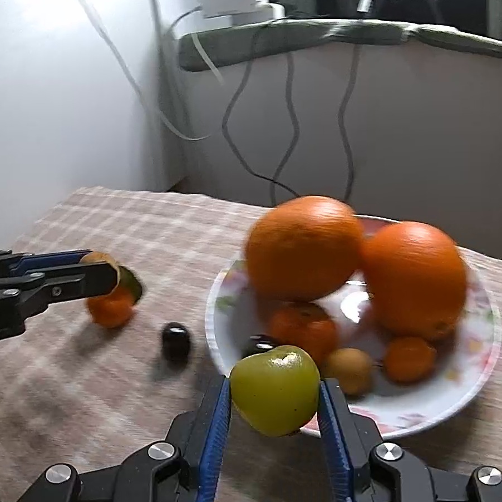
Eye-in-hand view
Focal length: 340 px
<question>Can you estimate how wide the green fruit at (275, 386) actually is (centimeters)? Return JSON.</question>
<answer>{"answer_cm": 3.1}</answer>
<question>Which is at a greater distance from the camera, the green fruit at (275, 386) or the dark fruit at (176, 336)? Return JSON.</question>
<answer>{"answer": "dark fruit"}</answer>
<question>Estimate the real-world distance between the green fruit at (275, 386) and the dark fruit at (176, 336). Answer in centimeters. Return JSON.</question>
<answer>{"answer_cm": 11.4}</answer>
